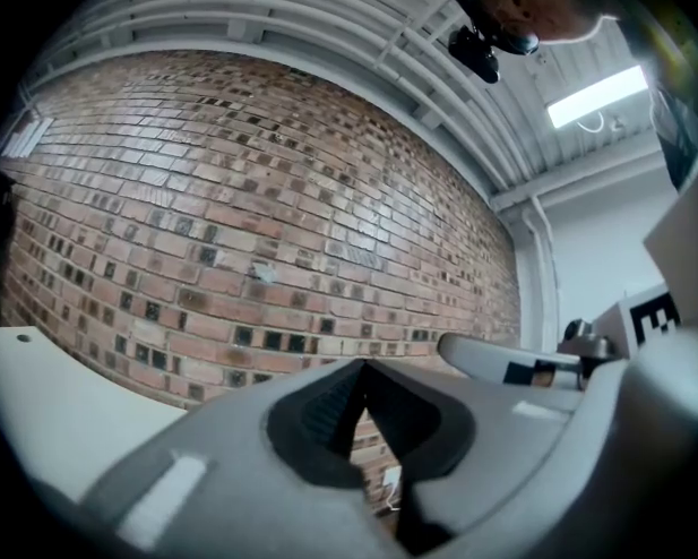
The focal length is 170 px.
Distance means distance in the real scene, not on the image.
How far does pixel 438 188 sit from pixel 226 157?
1.027 metres

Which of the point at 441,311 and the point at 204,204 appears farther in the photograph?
the point at 441,311

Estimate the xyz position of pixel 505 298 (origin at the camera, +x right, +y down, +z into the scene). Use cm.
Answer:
(135.0, 16.9, 115.3)

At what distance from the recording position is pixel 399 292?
602 millimetres

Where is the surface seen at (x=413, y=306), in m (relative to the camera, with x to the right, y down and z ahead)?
(0.248, 0.103, 0.625)

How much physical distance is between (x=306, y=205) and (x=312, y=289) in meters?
0.257

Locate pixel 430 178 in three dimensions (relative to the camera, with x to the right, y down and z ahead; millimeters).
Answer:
(469, -588, 836)

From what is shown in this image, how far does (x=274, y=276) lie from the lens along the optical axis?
42.4 cm

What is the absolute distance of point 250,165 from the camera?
0.421 m

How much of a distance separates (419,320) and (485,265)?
83.9 centimetres

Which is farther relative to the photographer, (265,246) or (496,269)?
(496,269)

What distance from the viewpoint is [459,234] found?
878mm

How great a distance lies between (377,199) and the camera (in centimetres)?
61.8

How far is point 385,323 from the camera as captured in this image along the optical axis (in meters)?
0.556

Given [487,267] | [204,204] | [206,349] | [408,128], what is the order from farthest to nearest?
[487,267], [408,128], [204,204], [206,349]

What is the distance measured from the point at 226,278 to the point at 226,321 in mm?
105

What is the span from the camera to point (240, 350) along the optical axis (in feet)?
1.189

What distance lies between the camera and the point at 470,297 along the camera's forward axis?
0.841m

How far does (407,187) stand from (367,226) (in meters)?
0.362

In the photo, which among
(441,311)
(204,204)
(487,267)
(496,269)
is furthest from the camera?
(496,269)

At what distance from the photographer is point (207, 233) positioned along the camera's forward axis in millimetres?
358

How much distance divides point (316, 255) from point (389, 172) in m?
0.537

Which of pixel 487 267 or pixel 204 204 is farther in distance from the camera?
pixel 487 267
